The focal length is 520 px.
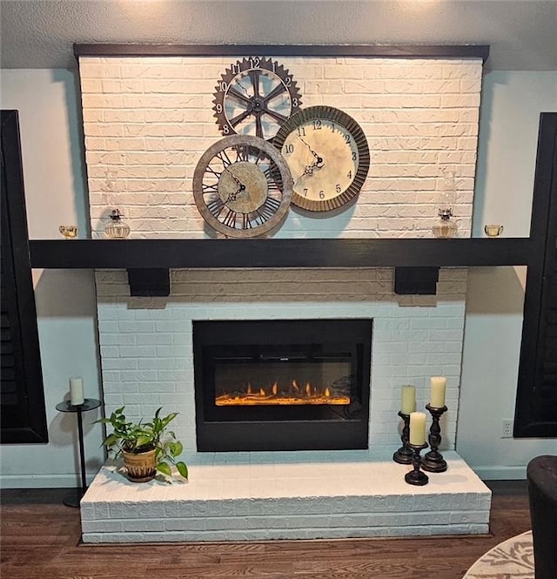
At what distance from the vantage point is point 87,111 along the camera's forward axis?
254 cm

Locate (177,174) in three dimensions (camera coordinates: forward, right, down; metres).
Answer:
(2.60, -0.50, -0.57)

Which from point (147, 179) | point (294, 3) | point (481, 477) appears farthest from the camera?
point (481, 477)

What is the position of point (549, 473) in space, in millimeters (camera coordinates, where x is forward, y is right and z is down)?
(1418, 739, 501)

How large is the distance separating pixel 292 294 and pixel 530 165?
1.45 metres

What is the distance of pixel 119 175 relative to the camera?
2598mm

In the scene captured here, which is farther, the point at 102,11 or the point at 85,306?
the point at 85,306

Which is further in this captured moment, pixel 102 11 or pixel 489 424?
pixel 489 424

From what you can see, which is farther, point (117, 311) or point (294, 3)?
point (117, 311)

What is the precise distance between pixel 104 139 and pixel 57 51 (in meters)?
0.47

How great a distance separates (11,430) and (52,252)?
1185mm

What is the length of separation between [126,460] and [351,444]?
1.21 m

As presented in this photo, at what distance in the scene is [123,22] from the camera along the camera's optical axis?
2311 mm

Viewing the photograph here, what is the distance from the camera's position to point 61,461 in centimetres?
302

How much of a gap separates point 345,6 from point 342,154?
65 centimetres

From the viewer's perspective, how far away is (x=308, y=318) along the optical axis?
9.18 feet

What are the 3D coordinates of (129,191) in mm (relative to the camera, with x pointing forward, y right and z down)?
(2609, -749, -489)

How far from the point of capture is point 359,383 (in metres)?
2.92

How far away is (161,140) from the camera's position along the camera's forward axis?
257 centimetres

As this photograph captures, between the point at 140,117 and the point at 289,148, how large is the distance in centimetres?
75

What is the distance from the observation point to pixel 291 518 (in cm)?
250

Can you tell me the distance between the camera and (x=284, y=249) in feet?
8.09

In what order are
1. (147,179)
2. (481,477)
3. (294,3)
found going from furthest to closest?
(481,477), (147,179), (294,3)
